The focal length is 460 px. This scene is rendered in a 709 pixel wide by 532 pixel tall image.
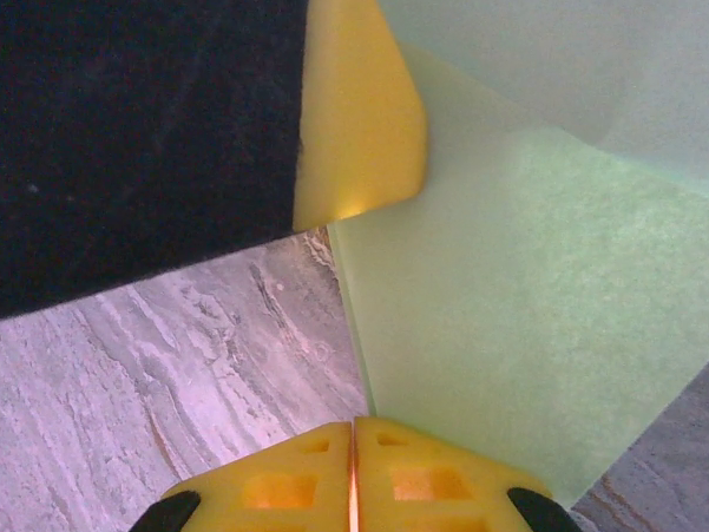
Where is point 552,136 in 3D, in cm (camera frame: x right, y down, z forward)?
(3.3, -2.2, 7.7)

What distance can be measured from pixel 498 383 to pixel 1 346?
16.1 centimetres

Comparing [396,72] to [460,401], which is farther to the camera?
[460,401]

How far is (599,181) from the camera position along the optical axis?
0.244 feet

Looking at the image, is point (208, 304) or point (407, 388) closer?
point (407, 388)

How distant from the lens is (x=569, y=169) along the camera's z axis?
0.076m

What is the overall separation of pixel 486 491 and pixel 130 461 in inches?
4.34

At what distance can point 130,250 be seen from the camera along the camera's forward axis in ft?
0.142

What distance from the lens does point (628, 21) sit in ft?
0.234

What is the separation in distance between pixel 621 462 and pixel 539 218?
0.044 metres

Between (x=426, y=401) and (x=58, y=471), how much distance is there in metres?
0.130

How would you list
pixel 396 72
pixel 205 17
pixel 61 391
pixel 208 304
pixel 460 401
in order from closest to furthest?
pixel 205 17, pixel 396 72, pixel 460 401, pixel 208 304, pixel 61 391

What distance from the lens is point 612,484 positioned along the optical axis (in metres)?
0.079

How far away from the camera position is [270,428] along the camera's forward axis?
108 millimetres

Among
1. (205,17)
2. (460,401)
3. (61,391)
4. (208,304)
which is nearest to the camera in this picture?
(205,17)

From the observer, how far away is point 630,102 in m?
0.072

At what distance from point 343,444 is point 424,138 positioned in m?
0.056

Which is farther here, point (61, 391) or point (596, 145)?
point (61, 391)

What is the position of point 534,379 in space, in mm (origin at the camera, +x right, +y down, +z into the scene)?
(32, 20, 81)

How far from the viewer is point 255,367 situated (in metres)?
0.108

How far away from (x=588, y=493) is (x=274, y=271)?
0.074 m

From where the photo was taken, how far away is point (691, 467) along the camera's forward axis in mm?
74

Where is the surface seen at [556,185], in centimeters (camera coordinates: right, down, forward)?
(3.4, -1.3, 7.7)
